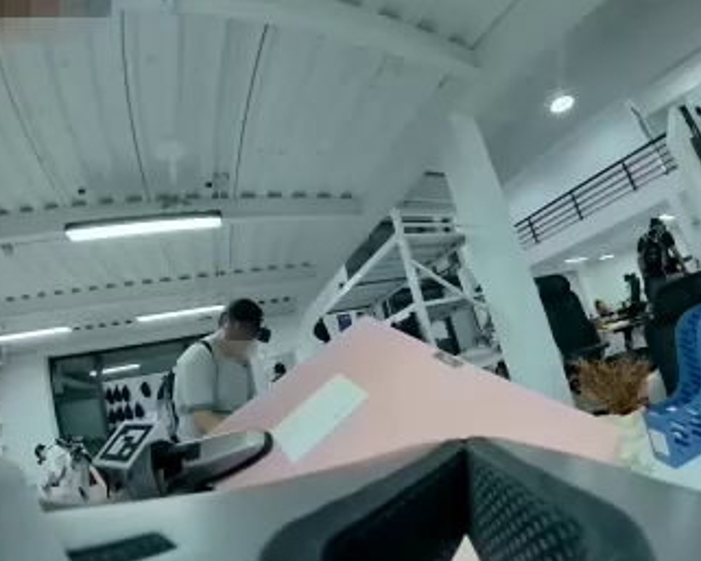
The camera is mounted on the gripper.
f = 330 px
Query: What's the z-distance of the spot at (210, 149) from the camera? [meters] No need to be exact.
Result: 2.34 meters, roughly.
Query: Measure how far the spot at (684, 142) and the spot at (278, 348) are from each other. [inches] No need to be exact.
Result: Best guess: 246 inches.
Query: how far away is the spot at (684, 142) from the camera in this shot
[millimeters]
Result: It's about 2192 millimeters away.
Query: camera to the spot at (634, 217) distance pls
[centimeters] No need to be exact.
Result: Roughly 475 centimeters from the viewpoint.
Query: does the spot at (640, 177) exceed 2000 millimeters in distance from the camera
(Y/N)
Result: Y.
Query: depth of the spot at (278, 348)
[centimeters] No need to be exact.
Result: The spot at (278, 348) sits about 536 centimeters away.
